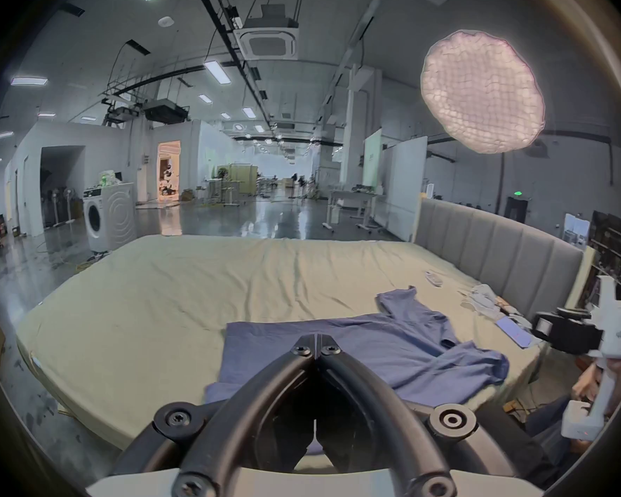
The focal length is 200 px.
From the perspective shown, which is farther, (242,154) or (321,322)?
(242,154)

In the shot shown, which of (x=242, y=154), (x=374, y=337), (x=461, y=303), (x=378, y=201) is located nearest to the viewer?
(x=374, y=337)

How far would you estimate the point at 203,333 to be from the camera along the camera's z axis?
0.42 meters

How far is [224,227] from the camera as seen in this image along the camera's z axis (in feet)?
11.11

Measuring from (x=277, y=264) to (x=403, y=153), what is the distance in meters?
3.42

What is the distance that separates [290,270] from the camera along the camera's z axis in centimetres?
81.8

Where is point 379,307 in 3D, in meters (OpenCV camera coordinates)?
(0.222, 0.193, 0.606)

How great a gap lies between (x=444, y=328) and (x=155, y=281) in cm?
99.3

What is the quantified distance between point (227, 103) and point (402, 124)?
6715mm

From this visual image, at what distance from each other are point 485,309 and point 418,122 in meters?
8.57

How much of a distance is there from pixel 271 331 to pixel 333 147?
784.9cm

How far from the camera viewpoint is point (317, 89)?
613.1cm

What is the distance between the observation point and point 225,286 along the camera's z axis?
0.65 m

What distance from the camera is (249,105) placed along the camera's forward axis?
19.969 feet

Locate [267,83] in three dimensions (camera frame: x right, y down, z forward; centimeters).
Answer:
(-167.3, -628.1, 582.9)

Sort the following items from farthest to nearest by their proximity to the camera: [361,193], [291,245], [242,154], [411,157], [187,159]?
[242,154]
[187,159]
[361,193]
[411,157]
[291,245]

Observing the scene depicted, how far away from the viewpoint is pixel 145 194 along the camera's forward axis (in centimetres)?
562.2

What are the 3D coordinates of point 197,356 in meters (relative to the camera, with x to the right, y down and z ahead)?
(-0.250, 0.236, 0.355)

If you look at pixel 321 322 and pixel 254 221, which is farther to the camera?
pixel 254 221

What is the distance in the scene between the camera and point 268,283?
700 mm

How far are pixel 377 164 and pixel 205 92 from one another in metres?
6.57

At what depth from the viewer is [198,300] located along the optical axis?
0.55m

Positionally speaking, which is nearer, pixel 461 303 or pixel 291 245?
pixel 461 303
